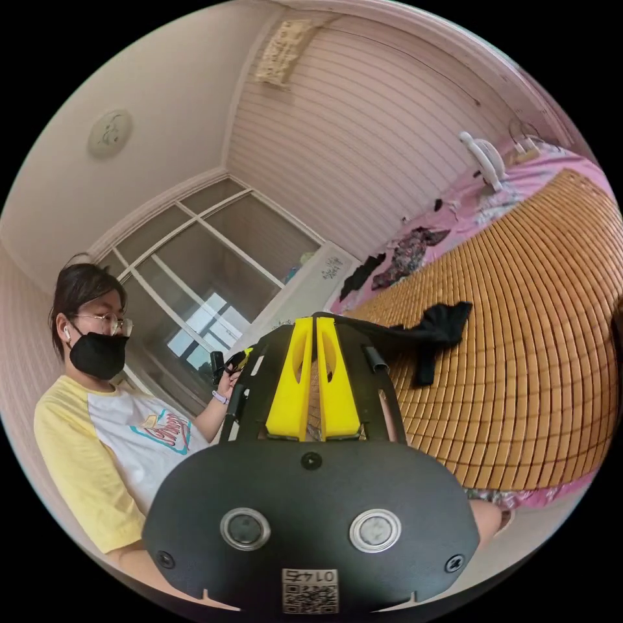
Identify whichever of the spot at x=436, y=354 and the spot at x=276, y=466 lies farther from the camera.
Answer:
The spot at x=436, y=354.
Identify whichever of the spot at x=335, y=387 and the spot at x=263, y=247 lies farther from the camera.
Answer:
The spot at x=263, y=247.
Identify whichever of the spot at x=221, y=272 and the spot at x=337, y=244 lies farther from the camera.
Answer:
The spot at x=337, y=244.
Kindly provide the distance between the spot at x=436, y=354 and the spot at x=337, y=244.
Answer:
7.0 feet.
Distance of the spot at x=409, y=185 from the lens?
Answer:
4.4 feet.
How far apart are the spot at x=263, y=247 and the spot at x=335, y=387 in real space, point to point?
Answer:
7.7 feet.
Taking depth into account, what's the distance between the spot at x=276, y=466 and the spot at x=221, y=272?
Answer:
6.9 feet.
